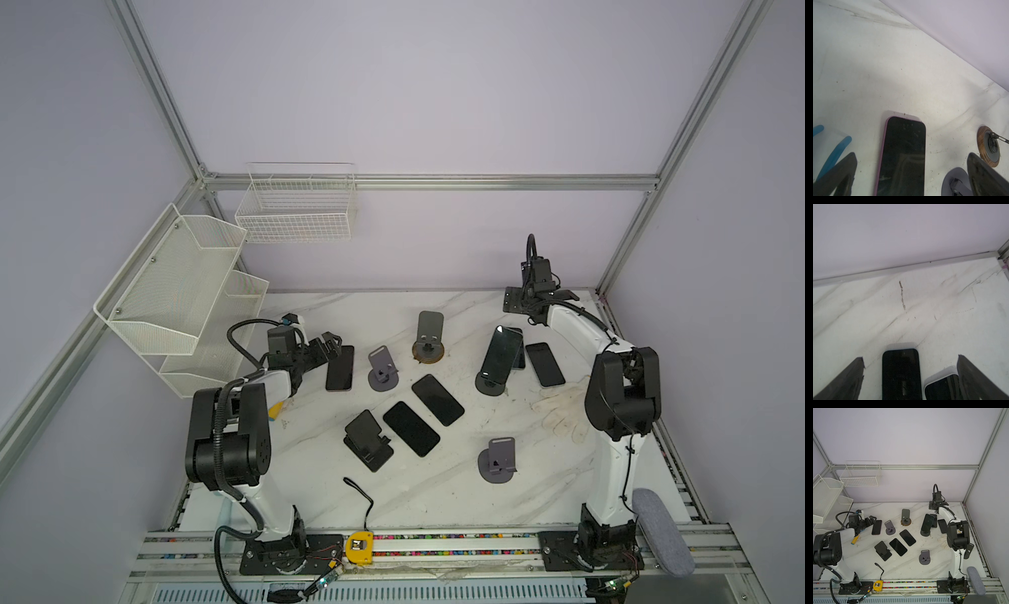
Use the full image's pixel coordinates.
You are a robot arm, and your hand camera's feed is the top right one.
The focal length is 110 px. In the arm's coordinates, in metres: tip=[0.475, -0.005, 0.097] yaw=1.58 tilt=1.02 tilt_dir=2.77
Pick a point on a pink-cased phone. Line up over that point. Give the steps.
Pink-cased phone: at (903, 152)
Going straight down, the gripper lands at: (887, 156)
Offset right in the image ≈ 0.023 m
Offset up in the image ≈ 0.004 m
Image right, in the arm's axes = (cos(yaw), sin(yaw)) = (cos(1.58), sin(1.58)) = (-0.009, 1.000)
Image up, in the arm's axes = (-sin(yaw), cos(yaw)) = (-1.000, -0.009)
Move = offset right × image right + offset up × image up = 0.023 × (-0.009, 1.000) + 0.004 × (-1.000, -0.009) = (-0.004, 0.023) m
Goal = tip + move = (0.475, -0.005) + (-0.004, 0.023) = (0.471, 0.018) m
Distance to move = √((-0.004)² + 0.023²) = 0.023 m
Lined up to begin with (within 0.02 m)? 0.023 ≥ 0.02, so no
